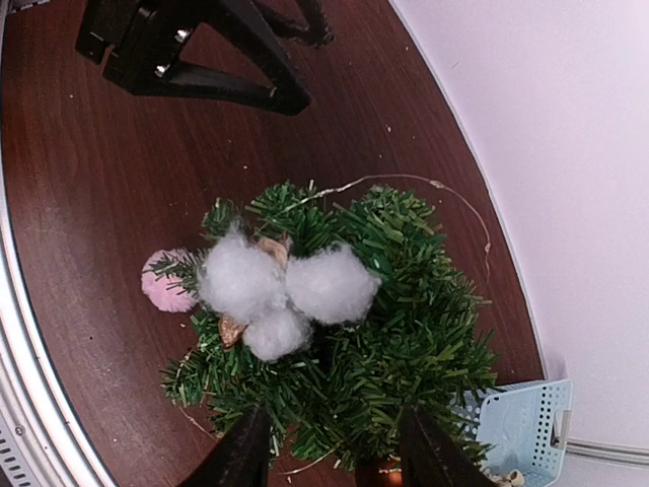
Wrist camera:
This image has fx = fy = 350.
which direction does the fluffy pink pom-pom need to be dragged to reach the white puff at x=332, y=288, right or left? right
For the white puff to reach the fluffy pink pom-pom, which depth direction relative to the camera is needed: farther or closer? farther
